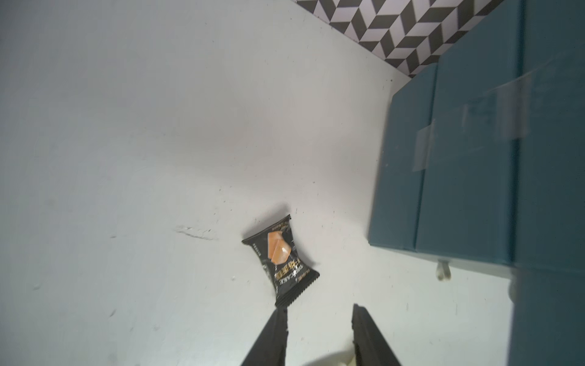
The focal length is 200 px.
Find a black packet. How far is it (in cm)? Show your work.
Pixel: (291, 276)
Edges: (266, 228), (300, 294)
Size in the image = √((300 − 266)² + (294 − 228)²) = 74 px
Actual size ≈ 7.9 cm
Distance from the camera = focal length × actual size / size in the image = 200 × 7.9 / 74 = 21.4 cm
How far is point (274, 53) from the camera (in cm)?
26.7
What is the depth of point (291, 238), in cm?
24.0
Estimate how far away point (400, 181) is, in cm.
24.4
